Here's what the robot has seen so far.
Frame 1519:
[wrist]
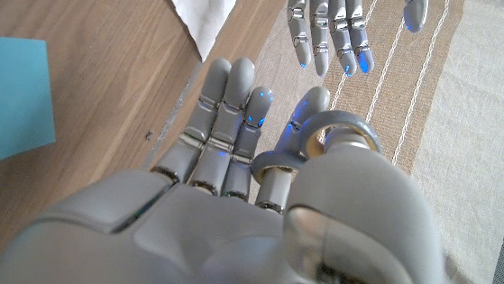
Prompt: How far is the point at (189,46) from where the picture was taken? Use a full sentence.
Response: Seen from the camera, the point at (189,46) lies at a depth of 301 mm.

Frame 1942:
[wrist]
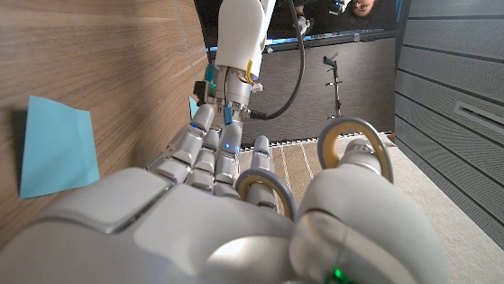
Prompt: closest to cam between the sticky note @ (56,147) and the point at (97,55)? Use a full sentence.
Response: In this photo, of the sticky note @ (56,147) and the point at (97,55), the one closer to the camera is the sticky note @ (56,147).

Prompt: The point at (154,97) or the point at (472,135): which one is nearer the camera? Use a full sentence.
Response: From the camera's viewpoint, the closer of the point at (154,97) and the point at (472,135) is the point at (154,97).

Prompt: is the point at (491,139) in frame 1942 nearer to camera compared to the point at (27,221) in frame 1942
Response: No

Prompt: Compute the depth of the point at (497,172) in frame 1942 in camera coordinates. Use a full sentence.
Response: The range from the camera to the point at (497,172) in frame 1942 is 1103 mm.

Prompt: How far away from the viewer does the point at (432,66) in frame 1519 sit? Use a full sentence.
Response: Seen from the camera, the point at (432,66) in frame 1519 lies at a depth of 594 mm.

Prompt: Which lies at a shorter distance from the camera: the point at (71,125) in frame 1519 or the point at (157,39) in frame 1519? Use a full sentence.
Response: Of the point at (71,125) in frame 1519 and the point at (157,39) in frame 1519, the one in front from the camera's view is the point at (71,125) in frame 1519.

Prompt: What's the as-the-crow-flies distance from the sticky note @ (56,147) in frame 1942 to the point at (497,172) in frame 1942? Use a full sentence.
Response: A string stretched from the sticky note @ (56,147) in frame 1942 to the point at (497,172) in frame 1942 would measure 1902 mm.

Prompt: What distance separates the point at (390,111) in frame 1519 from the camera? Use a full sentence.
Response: The range from the camera to the point at (390,111) in frame 1519 is 577 mm.

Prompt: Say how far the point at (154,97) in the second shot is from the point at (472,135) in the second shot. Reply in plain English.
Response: Straight-line distance, the point at (154,97) in the second shot to the point at (472,135) in the second shot: 1865 mm.

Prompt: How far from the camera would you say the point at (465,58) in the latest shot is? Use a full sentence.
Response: From the lens, the point at (465,58) in the latest shot is about 1275 mm away.

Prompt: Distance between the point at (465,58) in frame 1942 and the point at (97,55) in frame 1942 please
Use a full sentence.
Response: The Euclidean distance from the point at (465,58) in frame 1942 to the point at (97,55) in frame 1942 measures 1966 mm.

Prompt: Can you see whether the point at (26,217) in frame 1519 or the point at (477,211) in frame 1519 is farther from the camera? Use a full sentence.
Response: Between the point at (26,217) in frame 1519 and the point at (477,211) in frame 1519, the more distant from the lens is the point at (477,211) in frame 1519.

